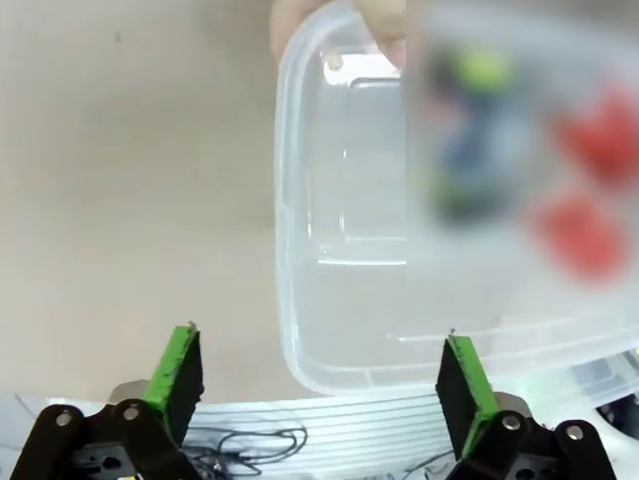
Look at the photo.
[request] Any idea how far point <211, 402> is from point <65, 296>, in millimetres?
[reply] 225
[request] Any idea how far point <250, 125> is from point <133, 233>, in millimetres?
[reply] 152
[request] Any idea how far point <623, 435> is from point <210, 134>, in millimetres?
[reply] 800
